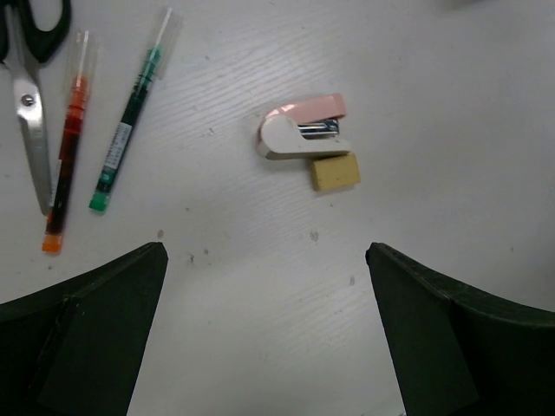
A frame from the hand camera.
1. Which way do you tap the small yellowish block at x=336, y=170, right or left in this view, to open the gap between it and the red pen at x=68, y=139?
right
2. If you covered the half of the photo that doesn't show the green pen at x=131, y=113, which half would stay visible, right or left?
left
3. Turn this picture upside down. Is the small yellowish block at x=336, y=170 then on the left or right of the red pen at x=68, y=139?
left
